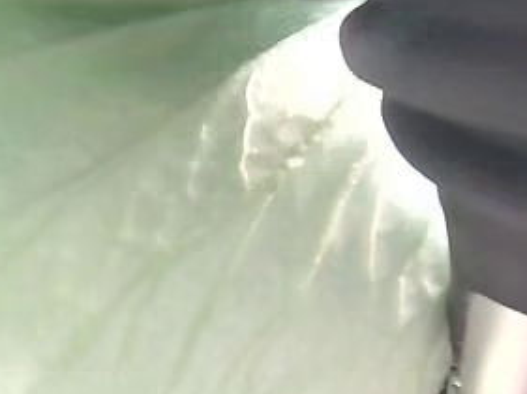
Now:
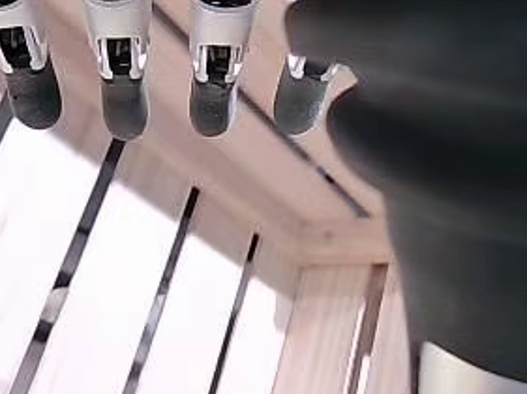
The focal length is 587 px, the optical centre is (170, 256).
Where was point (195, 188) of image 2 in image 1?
hidden
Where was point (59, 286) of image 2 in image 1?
out of view
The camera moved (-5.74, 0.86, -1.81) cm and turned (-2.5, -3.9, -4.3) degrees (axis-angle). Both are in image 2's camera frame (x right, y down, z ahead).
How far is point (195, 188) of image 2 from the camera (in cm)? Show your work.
In image 1: hidden, so can't triangulate
Depth by eye ≈ 44.9 cm
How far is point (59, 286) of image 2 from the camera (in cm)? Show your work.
In image 1: out of view, so can't triangulate
Depth by eye ≈ 37.0 cm
